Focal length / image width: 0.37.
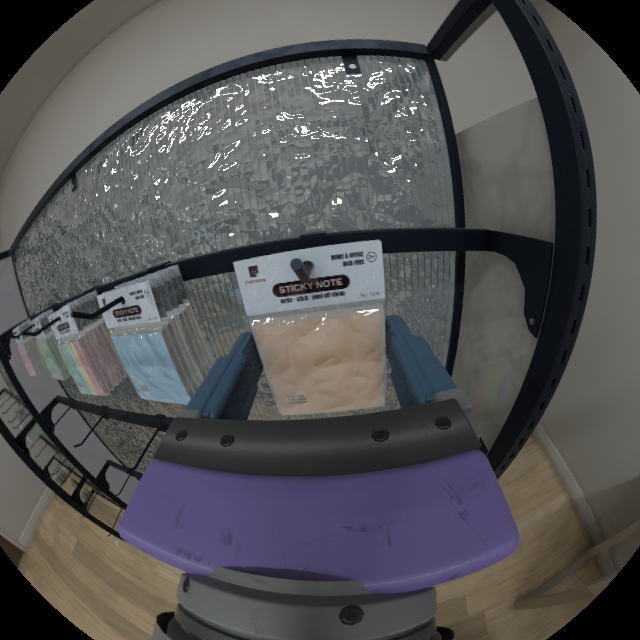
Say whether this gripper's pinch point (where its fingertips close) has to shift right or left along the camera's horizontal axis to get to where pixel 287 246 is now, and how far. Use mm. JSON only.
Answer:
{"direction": "left", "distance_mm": 28}

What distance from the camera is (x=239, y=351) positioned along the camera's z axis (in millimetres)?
128

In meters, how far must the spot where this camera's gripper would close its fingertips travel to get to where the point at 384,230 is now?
0.11

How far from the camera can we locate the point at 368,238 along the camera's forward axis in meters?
0.18

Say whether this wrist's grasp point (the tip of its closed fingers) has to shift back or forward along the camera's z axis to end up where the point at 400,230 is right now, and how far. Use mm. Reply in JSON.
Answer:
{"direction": "forward", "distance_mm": 28}

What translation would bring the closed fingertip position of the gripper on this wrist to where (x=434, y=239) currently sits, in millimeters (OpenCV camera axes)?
(100, -85, 29)

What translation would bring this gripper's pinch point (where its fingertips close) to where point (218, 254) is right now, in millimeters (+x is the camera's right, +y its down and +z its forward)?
(-92, -74, 41)

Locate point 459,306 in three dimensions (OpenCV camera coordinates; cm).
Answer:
(16.9, -1.6, 25.2)

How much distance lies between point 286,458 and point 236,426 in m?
0.02

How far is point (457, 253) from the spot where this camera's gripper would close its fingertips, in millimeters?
194

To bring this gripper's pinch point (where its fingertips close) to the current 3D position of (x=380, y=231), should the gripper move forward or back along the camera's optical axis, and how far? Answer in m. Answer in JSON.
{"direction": "forward", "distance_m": 0.029}

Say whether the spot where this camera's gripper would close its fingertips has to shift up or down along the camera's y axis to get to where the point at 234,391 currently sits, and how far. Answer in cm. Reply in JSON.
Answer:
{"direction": "down", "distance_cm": 2.1}

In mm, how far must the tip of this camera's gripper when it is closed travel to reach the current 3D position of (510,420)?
199

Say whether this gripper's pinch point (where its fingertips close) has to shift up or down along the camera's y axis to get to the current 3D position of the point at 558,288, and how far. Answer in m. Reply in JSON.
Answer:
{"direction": "up", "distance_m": 0.036}

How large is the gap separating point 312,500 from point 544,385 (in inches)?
7.56

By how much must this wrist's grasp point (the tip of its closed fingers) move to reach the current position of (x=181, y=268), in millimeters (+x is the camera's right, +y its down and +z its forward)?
(-135, -65, 46)

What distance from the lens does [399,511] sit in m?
0.04

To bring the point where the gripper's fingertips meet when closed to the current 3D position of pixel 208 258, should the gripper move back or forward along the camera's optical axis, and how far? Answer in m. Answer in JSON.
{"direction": "forward", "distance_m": 0.042}

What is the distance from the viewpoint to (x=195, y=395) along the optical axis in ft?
0.31

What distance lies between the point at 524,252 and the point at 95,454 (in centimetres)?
276.5
